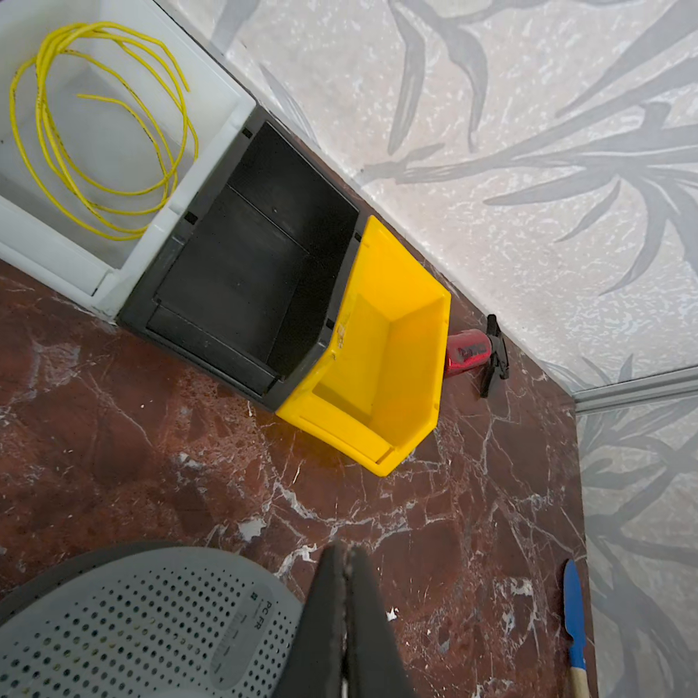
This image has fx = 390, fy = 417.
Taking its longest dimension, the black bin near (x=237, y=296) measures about one hundred eighty-one millimetres.
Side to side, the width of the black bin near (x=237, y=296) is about one hundred nineteen millimetres.
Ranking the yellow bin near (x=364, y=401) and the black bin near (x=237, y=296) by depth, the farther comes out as the yellow bin.
